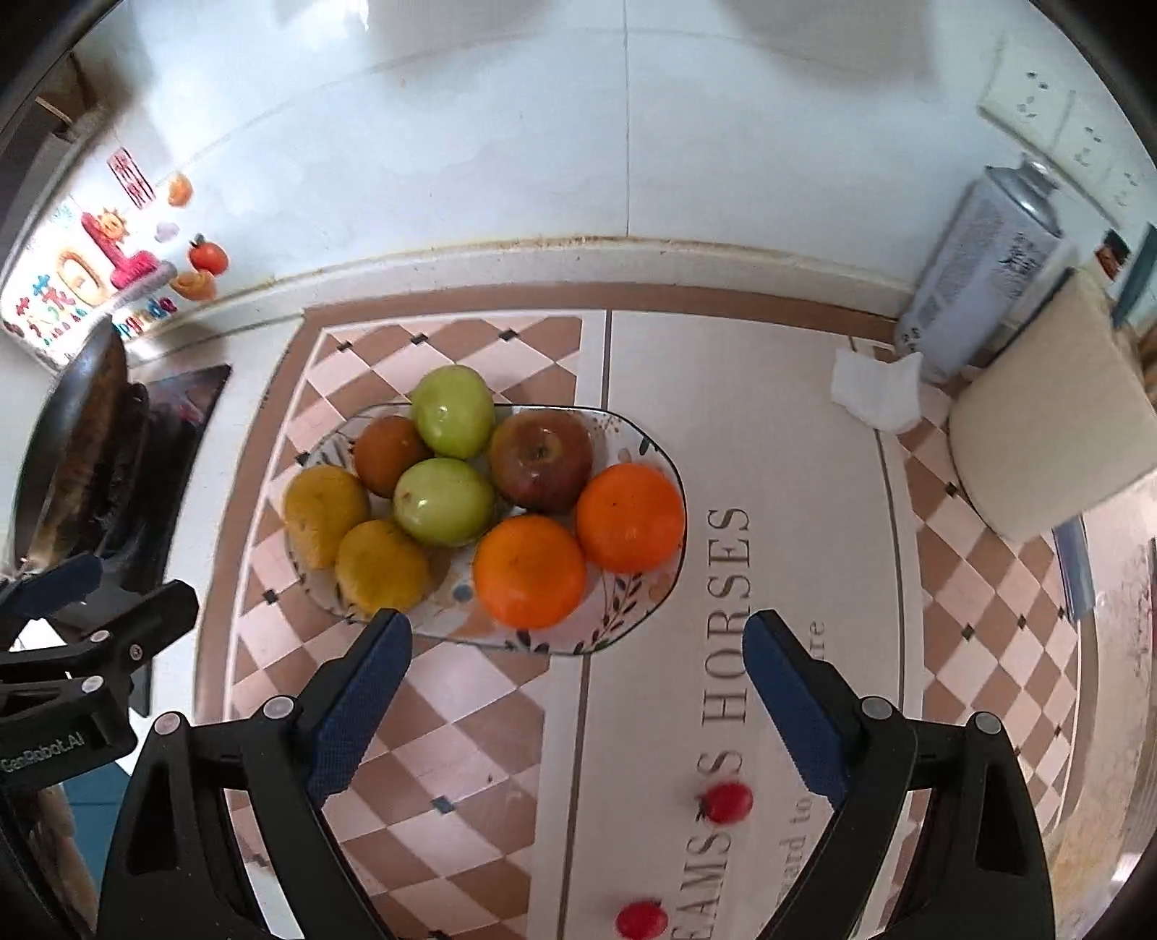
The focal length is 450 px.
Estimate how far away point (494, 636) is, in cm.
24.3
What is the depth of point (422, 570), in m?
0.246
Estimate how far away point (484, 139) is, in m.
0.245
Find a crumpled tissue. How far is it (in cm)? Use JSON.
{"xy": [876, 390], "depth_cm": 30.0}
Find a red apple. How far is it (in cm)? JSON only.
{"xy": [541, 459], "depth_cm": 24.1}
